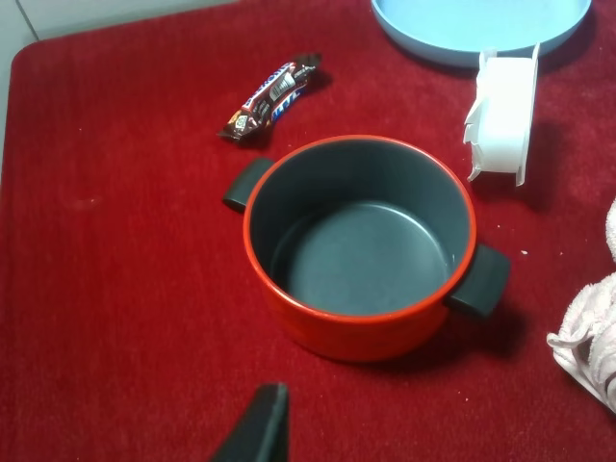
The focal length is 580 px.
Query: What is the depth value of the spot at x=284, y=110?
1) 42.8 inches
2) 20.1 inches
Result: 2)
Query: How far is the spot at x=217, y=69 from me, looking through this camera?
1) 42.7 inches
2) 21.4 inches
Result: 2)
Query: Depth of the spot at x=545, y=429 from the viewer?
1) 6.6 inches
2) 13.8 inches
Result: 2)
